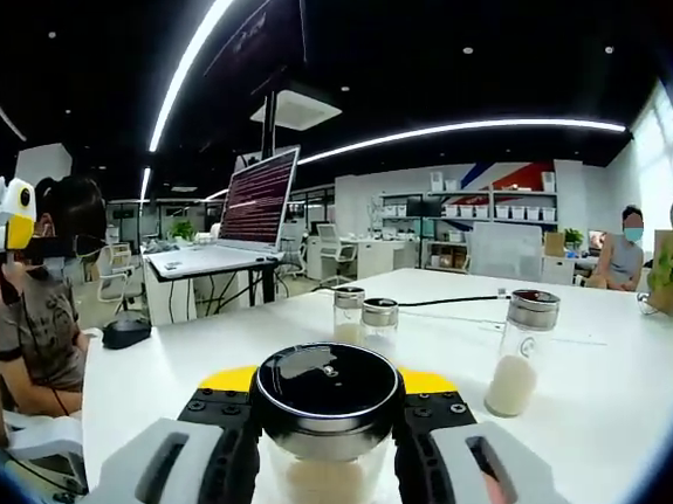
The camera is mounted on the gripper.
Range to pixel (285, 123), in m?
~3.268 meters
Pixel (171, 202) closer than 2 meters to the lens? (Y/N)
N
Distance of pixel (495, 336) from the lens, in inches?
~14.1 inches
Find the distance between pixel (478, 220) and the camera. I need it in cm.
~444.9 centimeters
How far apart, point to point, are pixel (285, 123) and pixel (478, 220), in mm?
~4054 millimeters
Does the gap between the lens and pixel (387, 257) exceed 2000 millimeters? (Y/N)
Y
